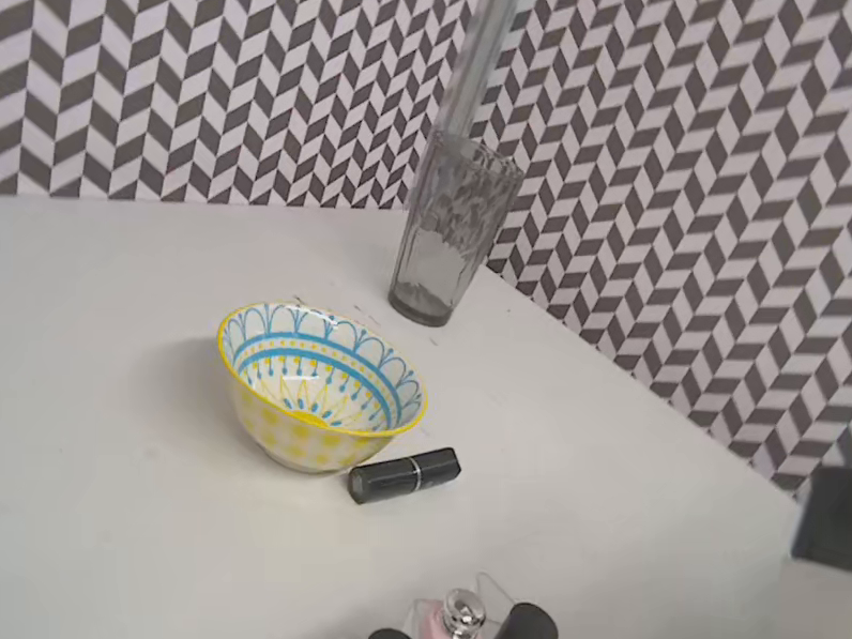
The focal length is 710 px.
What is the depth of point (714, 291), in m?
0.721
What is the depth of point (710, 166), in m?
0.705
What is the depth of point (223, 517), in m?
0.357
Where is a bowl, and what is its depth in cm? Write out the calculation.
Pixel: (330, 393)
Edge pixels: (264, 303), (370, 458)
Size in pixels = sqrt((370 - 264)^2 + (458 - 303)^2) = 188 px
Actual size: about 11.2 cm
Distance from the camera = focal length * actual size / size in pixels = 710 * 11.2 / 188 = 42.3 cm
